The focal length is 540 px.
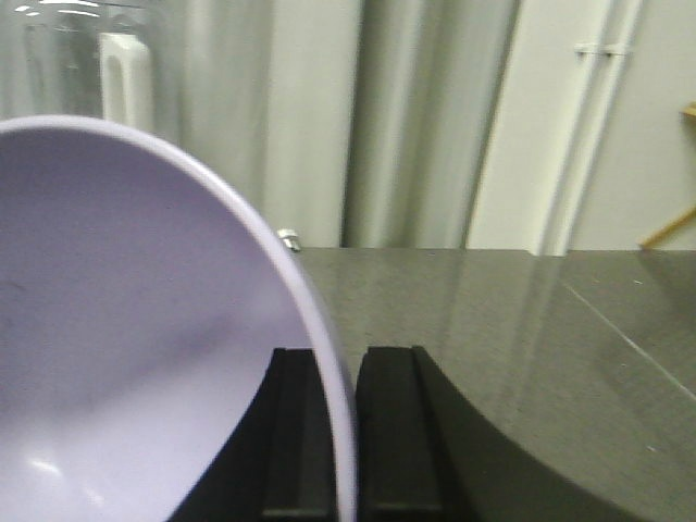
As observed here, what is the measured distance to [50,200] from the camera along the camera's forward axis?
131 mm

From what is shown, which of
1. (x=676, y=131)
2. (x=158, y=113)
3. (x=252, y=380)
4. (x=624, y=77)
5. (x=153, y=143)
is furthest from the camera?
(x=676, y=131)

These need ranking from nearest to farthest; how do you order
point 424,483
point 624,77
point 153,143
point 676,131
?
point 424,483 → point 153,143 → point 624,77 → point 676,131

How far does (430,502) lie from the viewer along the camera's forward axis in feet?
0.238

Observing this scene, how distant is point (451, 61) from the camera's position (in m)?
0.849

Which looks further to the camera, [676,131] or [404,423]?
[676,131]

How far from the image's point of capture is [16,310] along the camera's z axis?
14.8 cm

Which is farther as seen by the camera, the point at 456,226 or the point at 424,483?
the point at 456,226

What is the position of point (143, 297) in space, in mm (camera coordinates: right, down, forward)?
(-57, 15, 151)

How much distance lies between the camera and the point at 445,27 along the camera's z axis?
82.9 centimetres

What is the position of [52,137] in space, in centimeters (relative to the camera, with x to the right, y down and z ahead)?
(-6.0, -2.2, 11.1)

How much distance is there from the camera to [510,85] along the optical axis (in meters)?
0.857

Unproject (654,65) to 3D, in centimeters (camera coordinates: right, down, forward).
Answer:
(49.4, -28.9, 87.6)

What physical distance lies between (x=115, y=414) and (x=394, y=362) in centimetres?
9.8

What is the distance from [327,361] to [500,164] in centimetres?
87.5

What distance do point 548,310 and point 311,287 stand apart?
0.761 m

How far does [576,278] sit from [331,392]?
2.931 ft

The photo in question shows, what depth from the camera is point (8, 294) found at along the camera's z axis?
146 millimetres

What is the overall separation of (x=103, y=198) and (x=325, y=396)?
3.02 inches

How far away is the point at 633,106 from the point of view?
2.953 ft

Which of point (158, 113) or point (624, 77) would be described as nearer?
point (158, 113)

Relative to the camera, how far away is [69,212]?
13.4cm
